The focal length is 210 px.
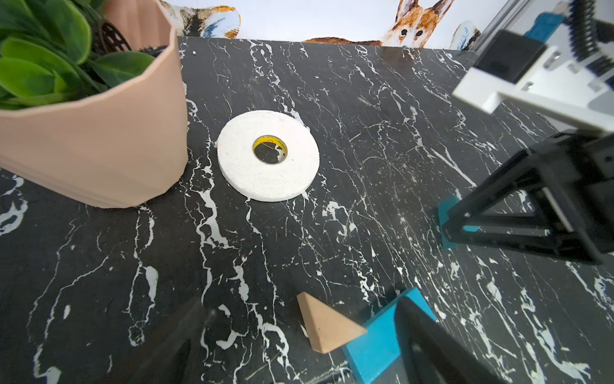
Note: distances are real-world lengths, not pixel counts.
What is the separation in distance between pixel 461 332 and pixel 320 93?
0.330 m

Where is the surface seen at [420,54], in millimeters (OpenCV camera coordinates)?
(277, -288, 496)

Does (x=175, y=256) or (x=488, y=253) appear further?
(x=488, y=253)

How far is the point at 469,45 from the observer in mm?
588

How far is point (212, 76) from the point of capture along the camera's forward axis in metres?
0.309

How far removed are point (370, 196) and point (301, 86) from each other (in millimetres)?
198

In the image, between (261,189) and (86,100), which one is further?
(261,189)

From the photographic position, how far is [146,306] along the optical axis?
0.169 metres

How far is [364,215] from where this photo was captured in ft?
0.827

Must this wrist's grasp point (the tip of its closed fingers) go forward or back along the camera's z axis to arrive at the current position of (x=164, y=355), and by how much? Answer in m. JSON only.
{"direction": "back", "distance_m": 0.025}

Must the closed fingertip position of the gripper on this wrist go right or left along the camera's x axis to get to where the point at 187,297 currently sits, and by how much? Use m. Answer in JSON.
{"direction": "left", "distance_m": 0.093}

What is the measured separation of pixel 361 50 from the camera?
1.453ft

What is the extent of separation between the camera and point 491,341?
0.697ft

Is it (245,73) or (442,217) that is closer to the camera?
(442,217)

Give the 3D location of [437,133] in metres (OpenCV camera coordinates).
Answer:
(0.232, -0.085, 0.361)

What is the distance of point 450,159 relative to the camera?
33.5 cm

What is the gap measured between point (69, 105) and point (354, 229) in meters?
0.233

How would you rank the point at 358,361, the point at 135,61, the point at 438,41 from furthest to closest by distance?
1. the point at 438,41
2. the point at 358,361
3. the point at 135,61

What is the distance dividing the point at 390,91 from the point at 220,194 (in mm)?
346

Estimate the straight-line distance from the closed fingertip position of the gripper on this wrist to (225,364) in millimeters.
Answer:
115

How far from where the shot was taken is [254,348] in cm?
17.0

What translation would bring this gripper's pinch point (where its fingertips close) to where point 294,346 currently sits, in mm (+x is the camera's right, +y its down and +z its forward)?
(-5, 72, 81)

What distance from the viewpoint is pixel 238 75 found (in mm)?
323

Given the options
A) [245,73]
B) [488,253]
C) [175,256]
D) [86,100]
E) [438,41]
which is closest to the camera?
[86,100]

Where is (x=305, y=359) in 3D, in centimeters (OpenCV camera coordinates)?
(0.4, 13.1, 17.4)

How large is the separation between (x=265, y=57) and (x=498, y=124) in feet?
1.499

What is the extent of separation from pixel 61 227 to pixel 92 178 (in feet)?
0.282
